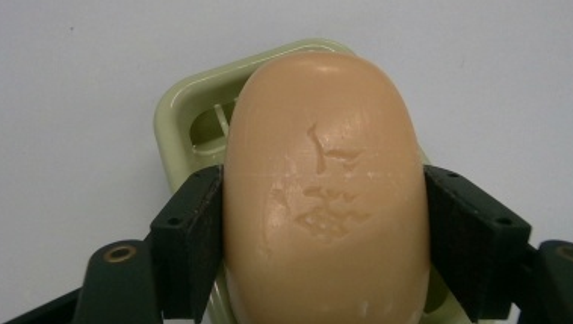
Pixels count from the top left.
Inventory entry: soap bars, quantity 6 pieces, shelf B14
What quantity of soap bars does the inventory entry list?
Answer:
The entry lists 6 pieces.
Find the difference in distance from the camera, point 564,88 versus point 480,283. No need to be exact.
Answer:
The depth gap between point 480,283 and the farther point 564,88 is 10 centimetres.
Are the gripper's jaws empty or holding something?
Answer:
Holding something
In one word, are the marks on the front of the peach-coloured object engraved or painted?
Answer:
Engraved
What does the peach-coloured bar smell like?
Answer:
A photo can't show its scent, so I can't tell.
